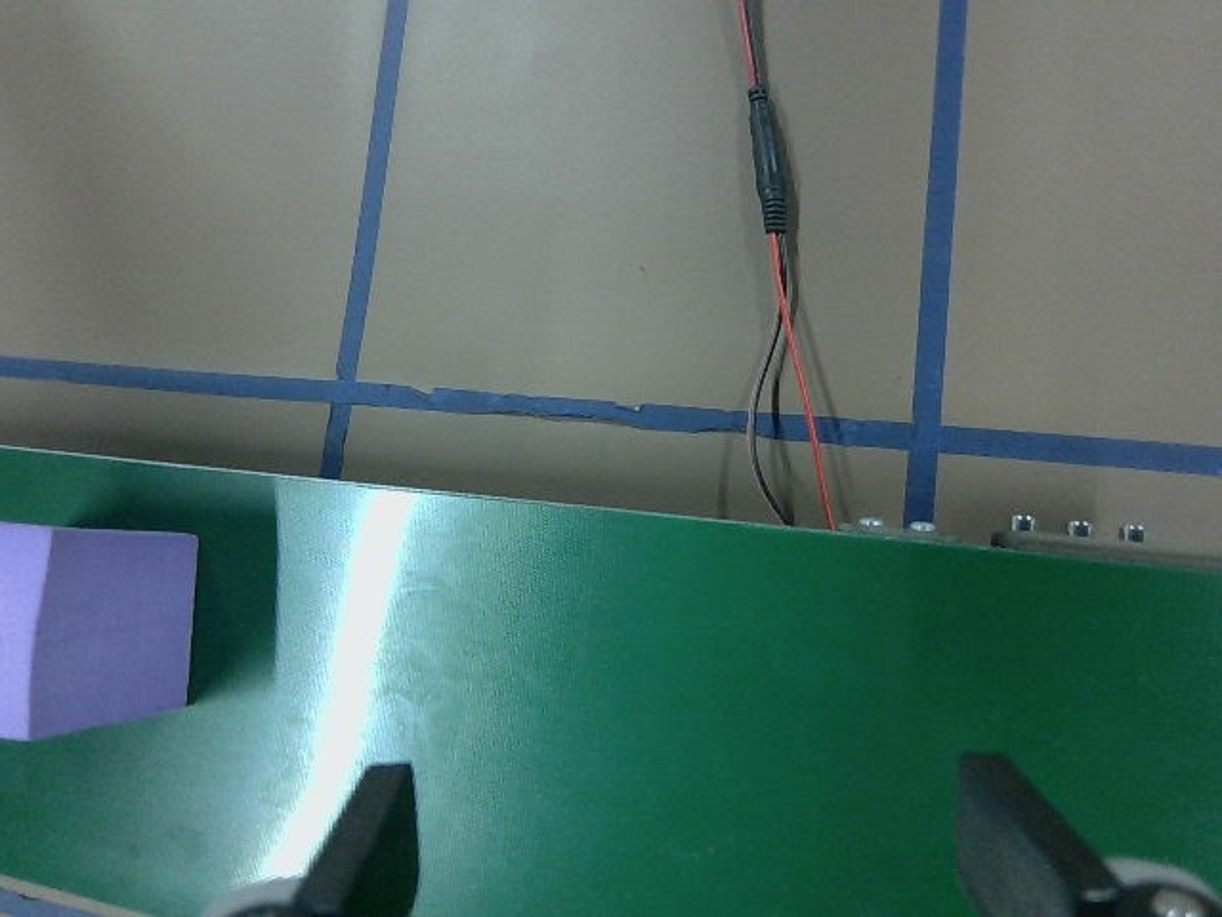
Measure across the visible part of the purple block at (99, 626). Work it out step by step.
Physical size ≈ 5.9 cm
Opposite edges: (99, 530), (99, 725)
Size in the image = 725 - 530 = 195 px
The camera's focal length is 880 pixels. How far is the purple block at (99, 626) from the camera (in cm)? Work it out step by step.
Depth = focal length · physical size / size in the image = 880 · 5.9 / 195 = 26.6 cm
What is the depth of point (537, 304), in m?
0.362
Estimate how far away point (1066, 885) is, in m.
0.109
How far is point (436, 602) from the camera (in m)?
0.280
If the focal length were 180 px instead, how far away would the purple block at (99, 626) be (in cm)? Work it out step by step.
Depth = focal length · physical size / size in the image = 180 · 5.9 / 195 = 5.4 cm
